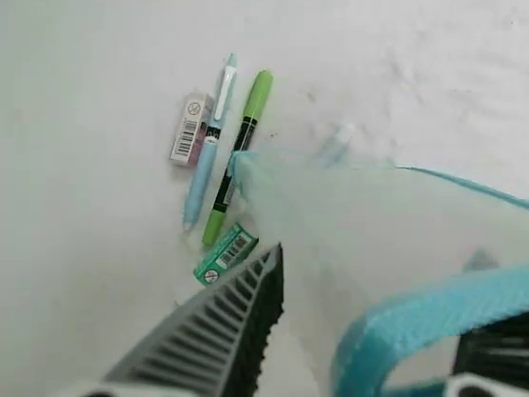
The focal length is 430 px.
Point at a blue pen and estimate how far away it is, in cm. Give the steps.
Pixel: (193, 204)
Opposite edges: (186, 230), (234, 54)
Apparent size = sqrt((234 - 186)**2 + (230 - 54)**2) = 182 px
Actual size ~ 14.4 cm
Depth = focal length * actual size / apparent size = 430 * 14.4 / 182 = 34.0 cm
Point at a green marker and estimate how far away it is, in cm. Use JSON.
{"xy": [259, 94], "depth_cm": 33.0}
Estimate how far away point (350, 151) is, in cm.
31.4
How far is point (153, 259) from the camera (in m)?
0.326
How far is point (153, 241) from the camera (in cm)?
32.9
